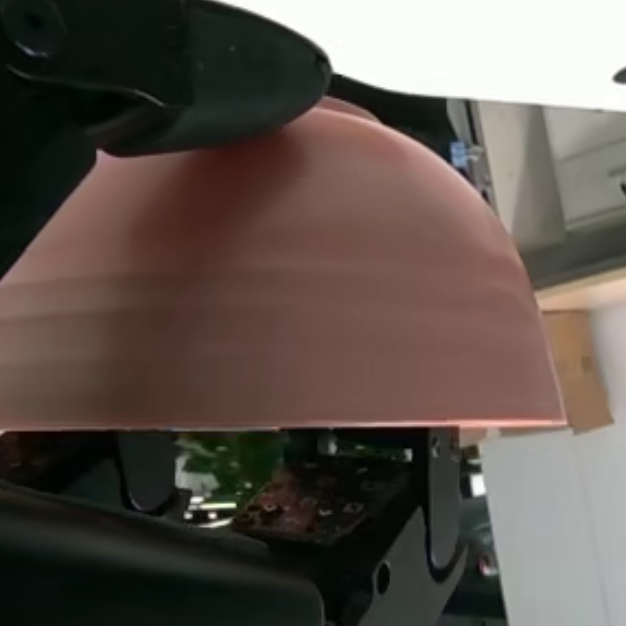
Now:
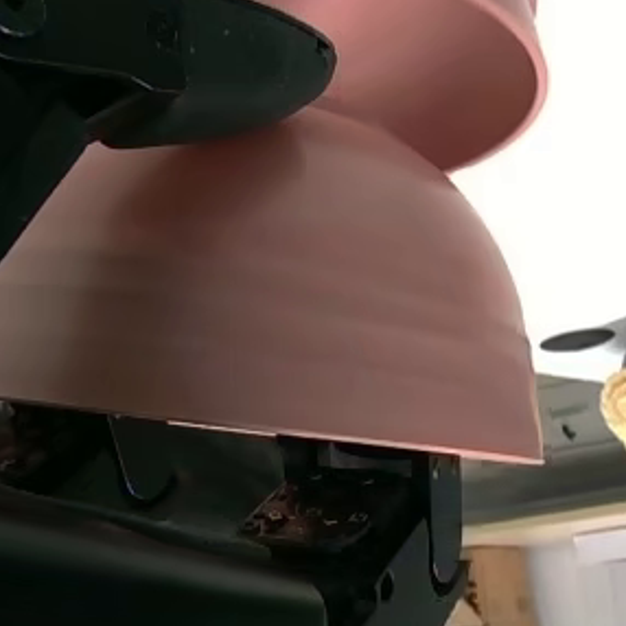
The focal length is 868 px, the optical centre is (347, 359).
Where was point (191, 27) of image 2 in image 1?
on the gripper
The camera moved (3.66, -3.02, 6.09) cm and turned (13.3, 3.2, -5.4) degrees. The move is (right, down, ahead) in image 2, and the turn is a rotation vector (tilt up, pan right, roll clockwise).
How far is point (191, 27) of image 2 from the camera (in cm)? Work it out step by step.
Same point in image 1: it moves with the camera, so can't triangulate
Estimated depth ≈ 9.5 cm
